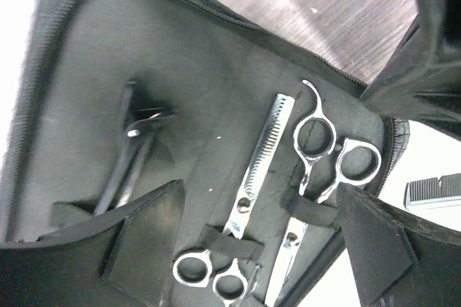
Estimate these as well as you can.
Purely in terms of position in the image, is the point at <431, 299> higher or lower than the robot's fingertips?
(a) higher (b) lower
(b) lower
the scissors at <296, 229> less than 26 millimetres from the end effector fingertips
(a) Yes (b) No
(b) No
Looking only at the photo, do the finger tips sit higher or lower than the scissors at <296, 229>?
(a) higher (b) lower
(a) higher
